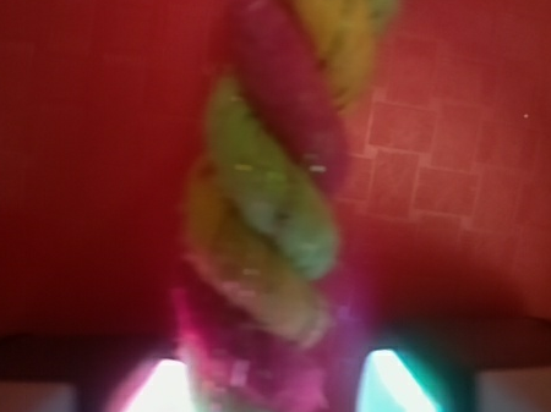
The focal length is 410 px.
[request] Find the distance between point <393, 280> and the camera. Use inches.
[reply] It's about 2.5 inches away.
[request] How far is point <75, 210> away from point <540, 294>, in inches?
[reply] Somewhere around 3.0 inches.
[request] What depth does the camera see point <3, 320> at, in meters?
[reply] Point <3, 320> sits about 0.060 meters away.
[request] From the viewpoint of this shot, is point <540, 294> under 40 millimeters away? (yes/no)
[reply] No.
